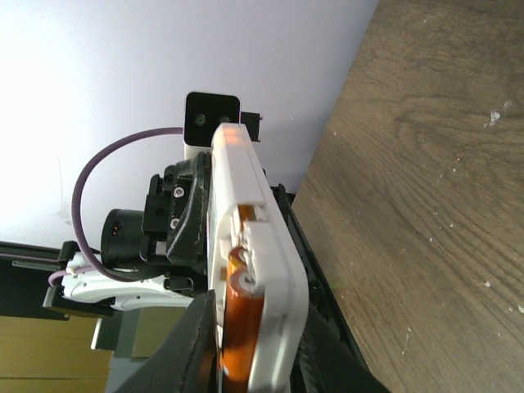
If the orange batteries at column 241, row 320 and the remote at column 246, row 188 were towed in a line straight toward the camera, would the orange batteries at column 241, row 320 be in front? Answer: yes
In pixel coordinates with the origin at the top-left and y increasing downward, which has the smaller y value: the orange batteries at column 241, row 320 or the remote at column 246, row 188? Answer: the remote
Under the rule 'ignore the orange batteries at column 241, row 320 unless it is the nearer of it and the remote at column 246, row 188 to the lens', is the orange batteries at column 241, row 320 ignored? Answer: no
